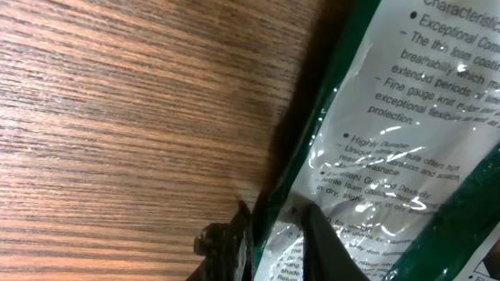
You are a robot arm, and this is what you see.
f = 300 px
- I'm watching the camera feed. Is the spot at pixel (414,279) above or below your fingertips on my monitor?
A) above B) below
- B) below
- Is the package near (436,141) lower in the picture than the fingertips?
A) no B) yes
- A) no
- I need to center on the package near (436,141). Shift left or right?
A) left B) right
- B) right
